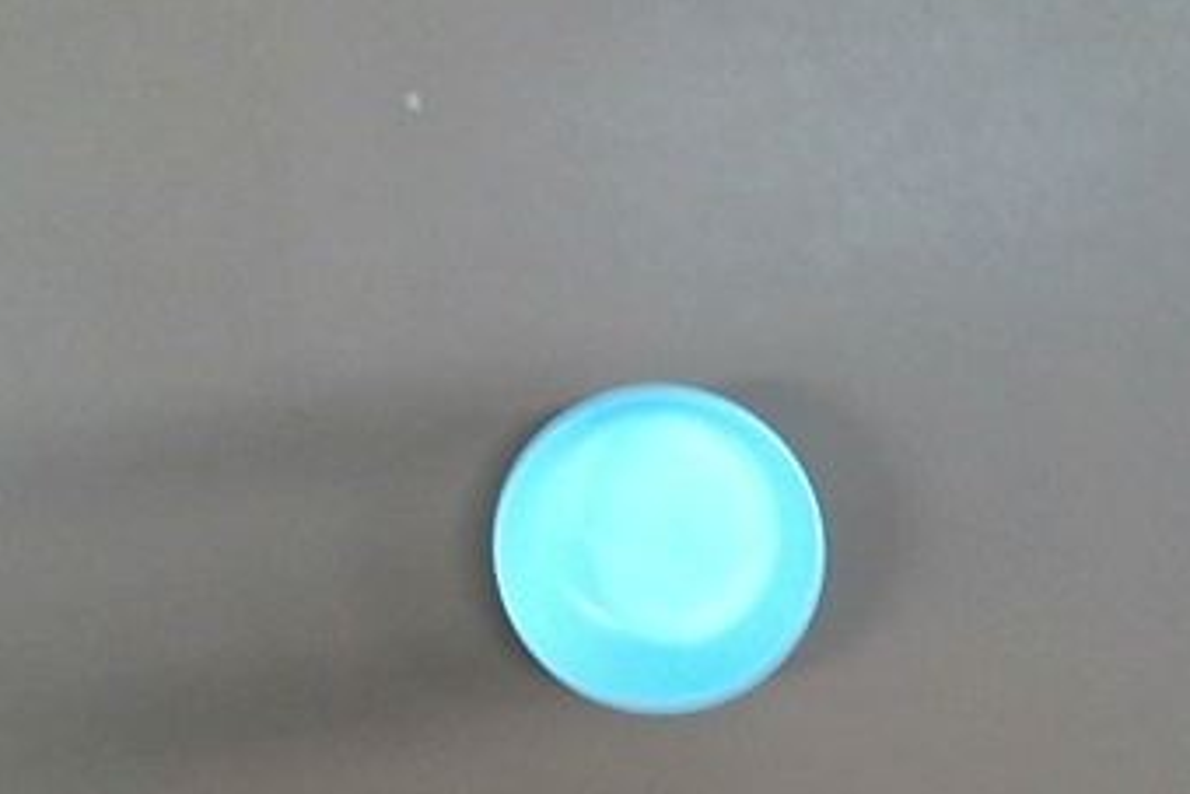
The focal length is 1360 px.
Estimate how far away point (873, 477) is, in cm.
53.2
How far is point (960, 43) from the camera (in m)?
0.495
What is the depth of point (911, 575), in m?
0.539
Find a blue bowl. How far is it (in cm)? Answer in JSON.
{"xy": [659, 554], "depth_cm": 53.9}
